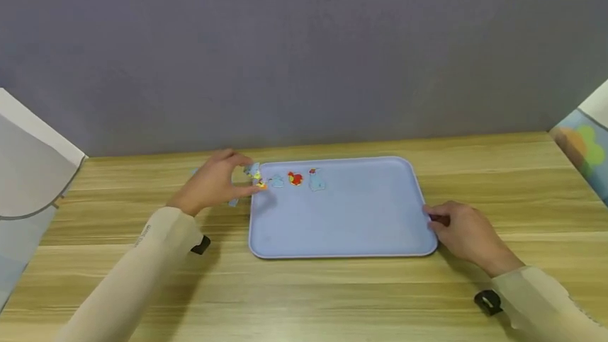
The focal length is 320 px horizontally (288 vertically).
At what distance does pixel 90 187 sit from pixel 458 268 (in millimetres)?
714

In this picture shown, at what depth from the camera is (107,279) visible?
367 millimetres

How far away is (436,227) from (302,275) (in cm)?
22.4

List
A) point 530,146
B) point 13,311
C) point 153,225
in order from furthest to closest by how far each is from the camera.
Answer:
point 530,146
point 13,311
point 153,225

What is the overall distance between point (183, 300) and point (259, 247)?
14.9 centimetres

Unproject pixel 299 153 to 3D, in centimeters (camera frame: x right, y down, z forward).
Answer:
(-1.2, -4.2, 71.0)

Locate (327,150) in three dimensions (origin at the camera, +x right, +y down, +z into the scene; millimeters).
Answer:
(51, -50, 720)

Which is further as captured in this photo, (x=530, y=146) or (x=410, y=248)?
(x=530, y=146)

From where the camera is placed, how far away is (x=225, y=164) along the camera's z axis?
0.49 meters

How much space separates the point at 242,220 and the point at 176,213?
0.546ft

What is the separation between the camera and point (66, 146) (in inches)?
24.82

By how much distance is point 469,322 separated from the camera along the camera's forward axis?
472 mm

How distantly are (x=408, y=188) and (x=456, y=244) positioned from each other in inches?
6.37

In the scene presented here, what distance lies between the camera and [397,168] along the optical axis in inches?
25.08

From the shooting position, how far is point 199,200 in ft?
1.49

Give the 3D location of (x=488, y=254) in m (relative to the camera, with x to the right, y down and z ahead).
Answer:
(0.229, 0.116, 0.434)

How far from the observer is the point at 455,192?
584 millimetres

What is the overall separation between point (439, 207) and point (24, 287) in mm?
712

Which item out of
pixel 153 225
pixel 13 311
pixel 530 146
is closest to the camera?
pixel 153 225

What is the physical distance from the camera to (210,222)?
57.8cm

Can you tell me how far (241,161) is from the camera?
53.3 cm

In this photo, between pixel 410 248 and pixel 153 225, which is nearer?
pixel 153 225

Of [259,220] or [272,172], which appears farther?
[272,172]
